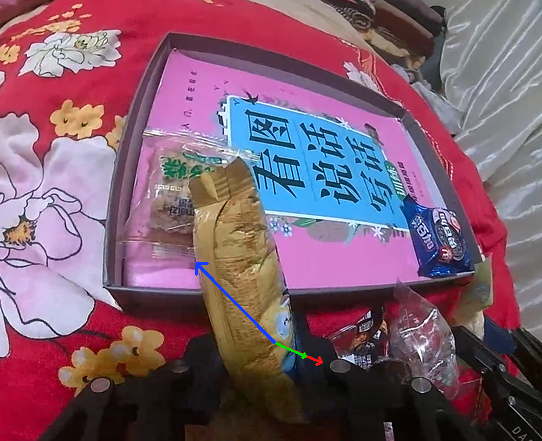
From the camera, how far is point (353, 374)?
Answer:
Somewhere near 0.07 metres.
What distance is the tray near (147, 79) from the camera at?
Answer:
The camera is 0.15 metres from the tray near (147, 79).
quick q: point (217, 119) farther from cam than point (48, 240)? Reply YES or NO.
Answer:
YES
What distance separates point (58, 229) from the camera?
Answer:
0.11 metres.
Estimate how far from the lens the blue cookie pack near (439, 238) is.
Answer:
The depth is 0.19 metres.
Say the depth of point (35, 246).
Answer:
Estimated at 0.10 metres.
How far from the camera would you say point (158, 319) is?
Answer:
0.10 metres.
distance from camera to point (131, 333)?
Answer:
It's roughly 0.09 metres from the lens.
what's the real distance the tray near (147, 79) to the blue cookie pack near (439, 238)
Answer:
~0.25 metres
